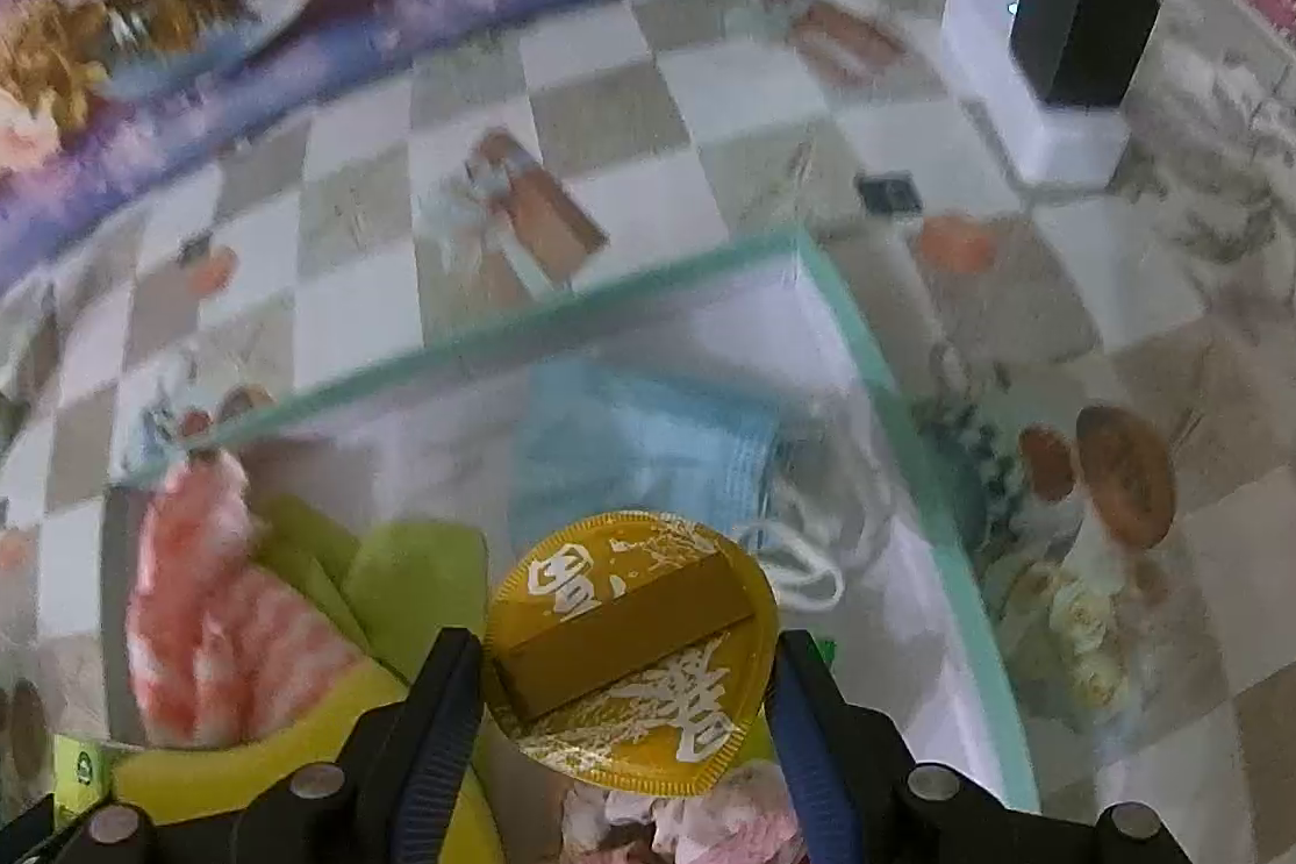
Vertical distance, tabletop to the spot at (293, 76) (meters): 0.018
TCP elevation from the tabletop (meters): 0.089
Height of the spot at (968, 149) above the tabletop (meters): 0.000
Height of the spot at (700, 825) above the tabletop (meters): 0.053
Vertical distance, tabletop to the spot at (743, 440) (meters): 0.028
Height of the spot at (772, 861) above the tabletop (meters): 0.054
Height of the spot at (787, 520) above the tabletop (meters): 0.023
